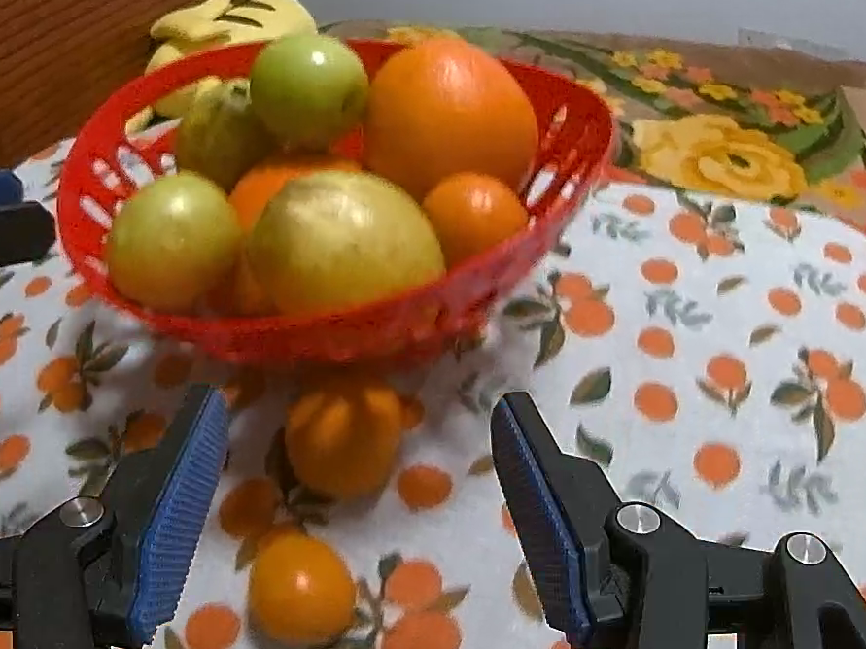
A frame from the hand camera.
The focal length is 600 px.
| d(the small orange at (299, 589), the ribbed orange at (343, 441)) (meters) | 0.052 |
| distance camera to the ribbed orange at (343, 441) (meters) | 0.192 |
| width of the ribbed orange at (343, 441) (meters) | 0.042 |
